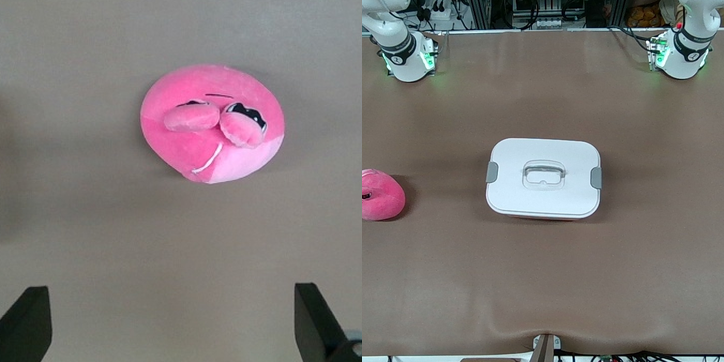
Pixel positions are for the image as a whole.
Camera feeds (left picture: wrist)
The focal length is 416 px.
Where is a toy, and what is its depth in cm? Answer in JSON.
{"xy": [216, 123], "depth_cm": 45.7}
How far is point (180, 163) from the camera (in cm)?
51.9
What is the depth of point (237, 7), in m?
0.601
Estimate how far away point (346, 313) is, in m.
0.678
